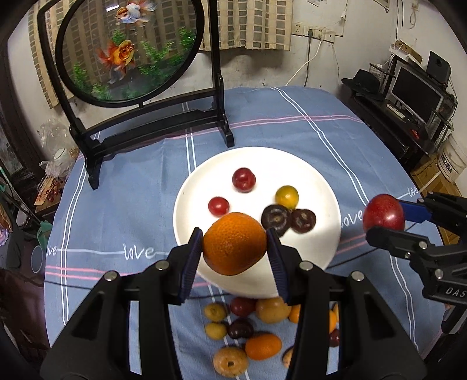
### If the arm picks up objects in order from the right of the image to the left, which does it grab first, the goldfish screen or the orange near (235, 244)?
the orange

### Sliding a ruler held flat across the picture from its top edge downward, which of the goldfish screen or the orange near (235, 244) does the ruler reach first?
the goldfish screen

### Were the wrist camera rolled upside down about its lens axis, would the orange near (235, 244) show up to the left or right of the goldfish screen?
left

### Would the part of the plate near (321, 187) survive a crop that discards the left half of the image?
yes

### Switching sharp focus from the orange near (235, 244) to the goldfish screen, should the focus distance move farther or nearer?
farther

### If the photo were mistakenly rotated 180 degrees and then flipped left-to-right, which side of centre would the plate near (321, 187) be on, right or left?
right

